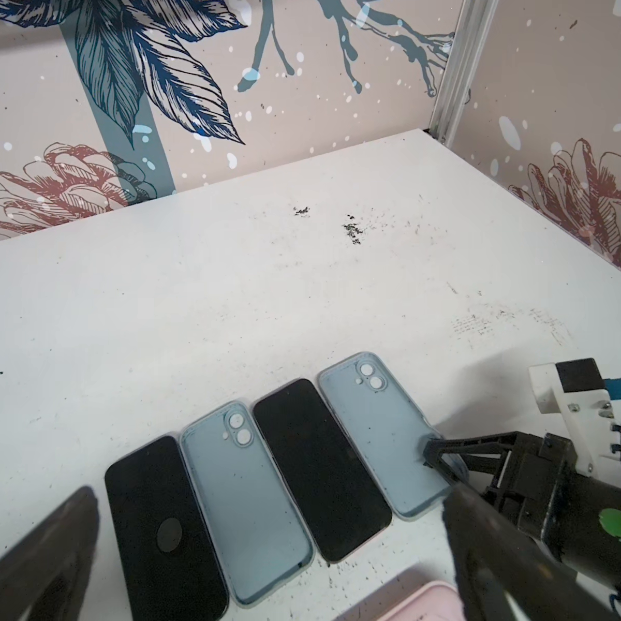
true width of the pale blue case at x=261, y=540 (inches) ... 2.9
Distance (the pale blue case at x=261, y=540, the black phone at x=175, y=585) (inches) ... 3.0
camera range to the pale blue case at x=261, y=540 (inches) ... 11.8
